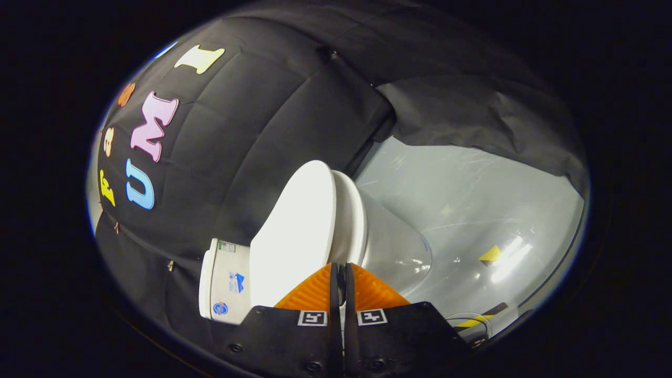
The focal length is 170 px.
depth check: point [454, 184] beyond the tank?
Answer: yes
